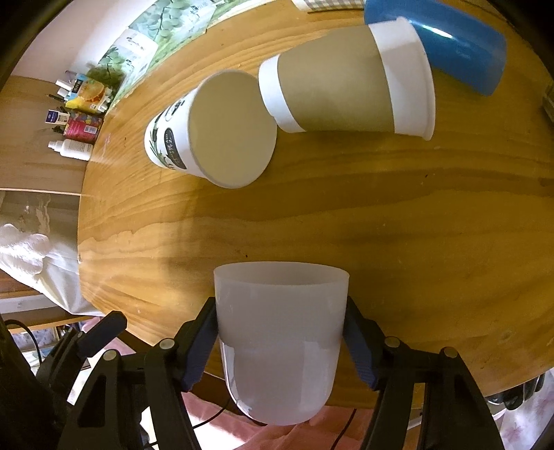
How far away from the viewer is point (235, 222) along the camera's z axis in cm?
15.1

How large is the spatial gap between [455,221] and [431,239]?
0.80 inches

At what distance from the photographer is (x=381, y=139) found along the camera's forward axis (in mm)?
110

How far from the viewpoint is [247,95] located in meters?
0.10

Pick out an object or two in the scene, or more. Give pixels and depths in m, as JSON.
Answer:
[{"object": "wooden table", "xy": [432, 249], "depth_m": 0.101}, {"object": "translucent white plastic cup", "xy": [280, 346], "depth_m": 0.076}]

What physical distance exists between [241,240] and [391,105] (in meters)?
0.12

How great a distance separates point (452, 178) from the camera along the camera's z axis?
94 mm

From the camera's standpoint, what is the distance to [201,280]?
166mm

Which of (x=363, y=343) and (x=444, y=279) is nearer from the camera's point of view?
(x=363, y=343)

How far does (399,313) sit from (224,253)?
0.13 m

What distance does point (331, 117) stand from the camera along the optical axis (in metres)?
0.09

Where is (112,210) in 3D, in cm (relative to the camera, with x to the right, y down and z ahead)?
(-24.7, -5.0, 24.1)

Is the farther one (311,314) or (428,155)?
(428,155)

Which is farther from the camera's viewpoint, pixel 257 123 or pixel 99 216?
pixel 99 216

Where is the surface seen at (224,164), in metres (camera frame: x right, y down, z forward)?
(-0.029, -0.043, 0.106)

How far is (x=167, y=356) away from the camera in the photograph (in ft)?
0.21

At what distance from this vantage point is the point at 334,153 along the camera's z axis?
123mm

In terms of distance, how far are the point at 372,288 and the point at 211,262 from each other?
0.385 feet
